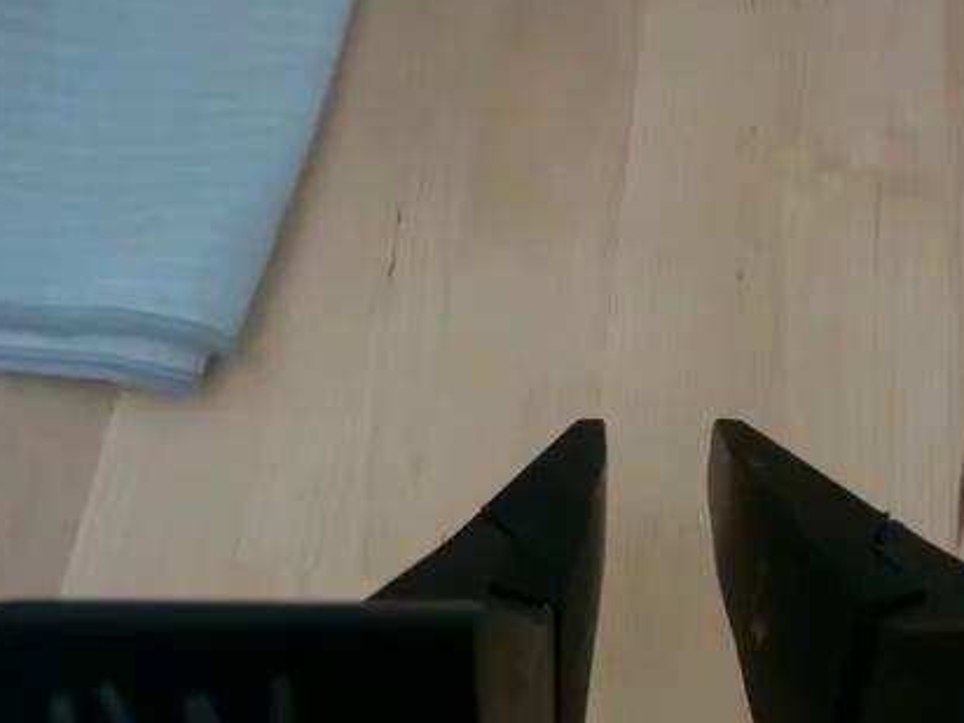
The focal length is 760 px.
The TCP reaches the towel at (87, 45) after a tool-frame translation of 181 millimetres left, 59 millimetres up and 174 millimetres forward.
